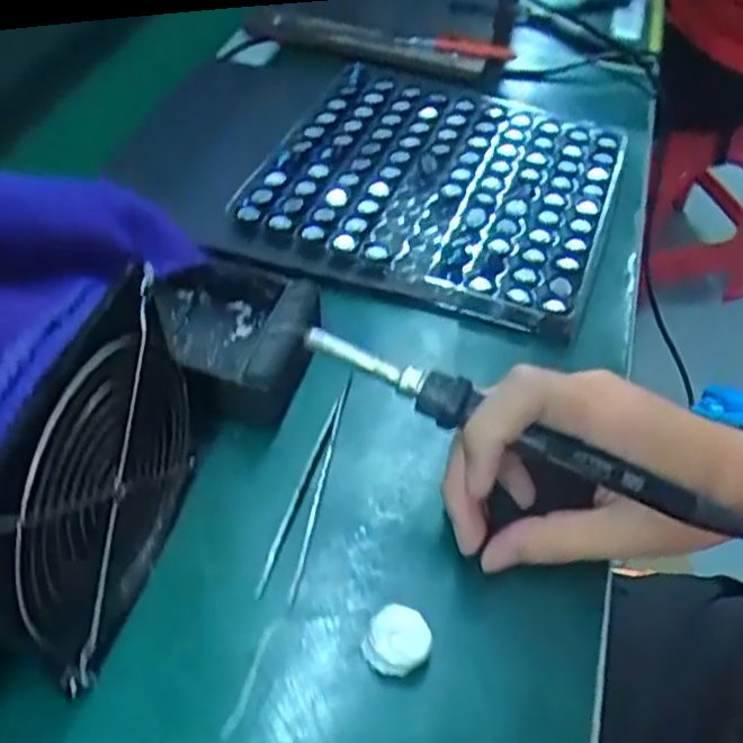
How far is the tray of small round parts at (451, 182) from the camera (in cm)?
50.1
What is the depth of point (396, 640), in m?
0.301
